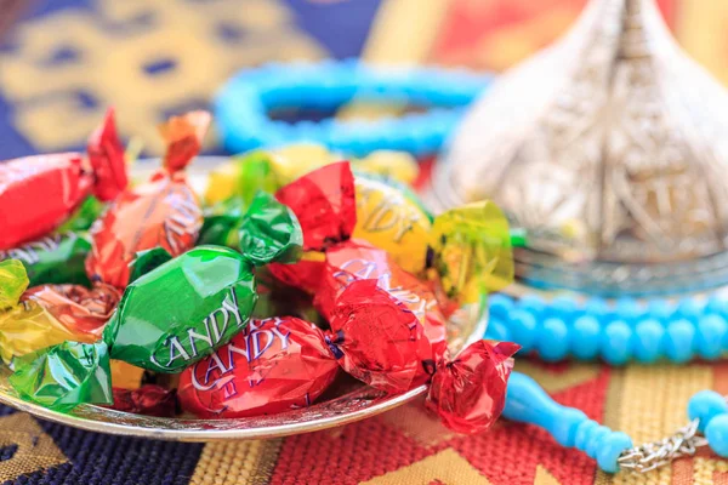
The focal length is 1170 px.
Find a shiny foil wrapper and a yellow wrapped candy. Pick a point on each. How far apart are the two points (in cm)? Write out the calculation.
Shiny foil wrapper: at (152, 209), depth ≈ 21.9 cm
Yellow wrapped candy: at (295, 167), depth ≈ 24.5 cm
Gap across the image ≈ 2.7 cm
Depth gap = 24.5 - 21.9 = 2.6 cm
Total distance = √(gap across the image² + depth gap²) = √(2.7² + 2.6²) = 3.7 cm
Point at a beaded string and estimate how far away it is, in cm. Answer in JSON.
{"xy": [336, 92], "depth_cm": 37.9}
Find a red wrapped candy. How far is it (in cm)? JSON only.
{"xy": [387, 312], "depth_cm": 19.4}
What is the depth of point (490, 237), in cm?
22.2
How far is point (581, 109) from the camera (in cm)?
26.5
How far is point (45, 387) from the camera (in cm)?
18.9
